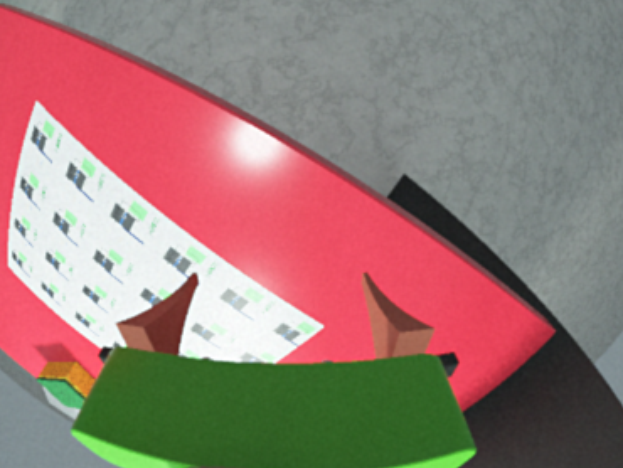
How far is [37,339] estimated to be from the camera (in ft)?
0.82

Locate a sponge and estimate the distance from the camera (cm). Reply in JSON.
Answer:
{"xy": [69, 379], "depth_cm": 23.9}

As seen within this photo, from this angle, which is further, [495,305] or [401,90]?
[401,90]

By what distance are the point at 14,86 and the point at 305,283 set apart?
297mm

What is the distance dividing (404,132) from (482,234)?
605mm

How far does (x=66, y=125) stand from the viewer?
0.14 m

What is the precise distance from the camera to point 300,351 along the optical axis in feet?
0.78

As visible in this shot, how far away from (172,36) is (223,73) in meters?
0.25

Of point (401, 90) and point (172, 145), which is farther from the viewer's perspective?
point (401, 90)

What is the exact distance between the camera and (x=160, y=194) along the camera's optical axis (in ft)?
0.55

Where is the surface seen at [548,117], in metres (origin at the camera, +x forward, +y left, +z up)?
(0.878, -1.050, 0.497)

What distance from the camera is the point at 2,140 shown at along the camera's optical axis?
13.5 centimetres

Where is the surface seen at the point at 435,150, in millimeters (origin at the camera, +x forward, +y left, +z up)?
(955, -459, 303)

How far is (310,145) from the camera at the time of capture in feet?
3.08

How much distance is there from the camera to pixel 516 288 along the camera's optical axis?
39.9 cm

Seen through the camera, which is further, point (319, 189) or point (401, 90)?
point (401, 90)

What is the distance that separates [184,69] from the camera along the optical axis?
2.604 ft

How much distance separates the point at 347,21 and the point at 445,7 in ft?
1.24
